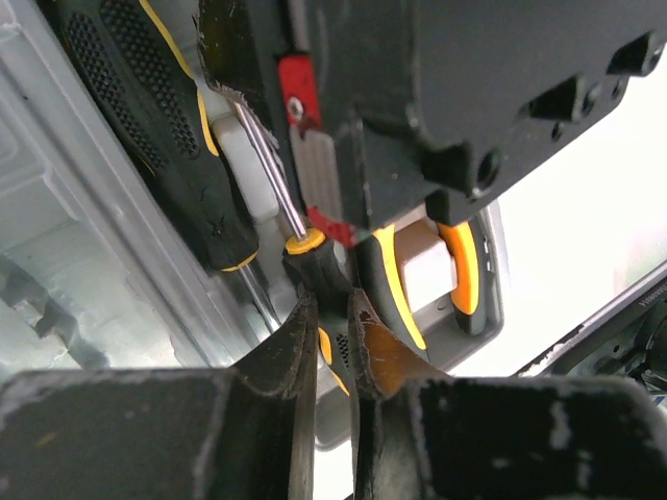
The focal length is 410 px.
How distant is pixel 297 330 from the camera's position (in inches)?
4.07

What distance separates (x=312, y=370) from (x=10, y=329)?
8.2 centimetres

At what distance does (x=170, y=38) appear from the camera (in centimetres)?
10.4

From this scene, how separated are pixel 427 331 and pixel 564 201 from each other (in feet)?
0.297

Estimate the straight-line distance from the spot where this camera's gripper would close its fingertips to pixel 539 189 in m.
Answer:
0.110

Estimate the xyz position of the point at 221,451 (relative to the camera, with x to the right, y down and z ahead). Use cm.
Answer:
(-1.1, 1.9, 3.8)

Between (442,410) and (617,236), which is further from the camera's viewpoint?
(617,236)

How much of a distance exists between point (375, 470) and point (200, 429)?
3.9cm

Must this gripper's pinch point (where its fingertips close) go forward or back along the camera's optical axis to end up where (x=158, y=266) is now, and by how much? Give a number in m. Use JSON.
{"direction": "back", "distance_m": 0.026}

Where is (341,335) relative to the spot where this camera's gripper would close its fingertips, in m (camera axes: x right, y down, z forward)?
(0.004, 0.013, 0.001)

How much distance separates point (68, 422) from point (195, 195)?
0.097 m

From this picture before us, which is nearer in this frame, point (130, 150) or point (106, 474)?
point (106, 474)

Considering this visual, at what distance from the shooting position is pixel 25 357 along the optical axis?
116 mm

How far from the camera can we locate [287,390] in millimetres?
65

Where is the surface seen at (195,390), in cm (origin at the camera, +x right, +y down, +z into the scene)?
(-1.2, 1.2, 3.4)

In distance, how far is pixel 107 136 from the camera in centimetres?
11.0

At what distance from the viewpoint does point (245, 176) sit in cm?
12.8

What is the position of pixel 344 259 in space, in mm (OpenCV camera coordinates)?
(3, 3, 149)

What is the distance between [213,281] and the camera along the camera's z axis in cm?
13.7

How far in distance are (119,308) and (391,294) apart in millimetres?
93

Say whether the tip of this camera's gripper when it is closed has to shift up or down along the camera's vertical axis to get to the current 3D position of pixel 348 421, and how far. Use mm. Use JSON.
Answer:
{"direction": "down", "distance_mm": 58}

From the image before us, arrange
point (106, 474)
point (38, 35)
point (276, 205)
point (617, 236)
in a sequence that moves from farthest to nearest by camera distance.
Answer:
1. point (617, 236)
2. point (276, 205)
3. point (38, 35)
4. point (106, 474)

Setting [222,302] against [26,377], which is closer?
[26,377]

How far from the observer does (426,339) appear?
0.650ft

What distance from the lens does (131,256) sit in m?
0.121

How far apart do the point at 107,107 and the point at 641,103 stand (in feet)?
0.734

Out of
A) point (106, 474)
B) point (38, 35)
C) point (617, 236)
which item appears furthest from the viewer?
point (617, 236)
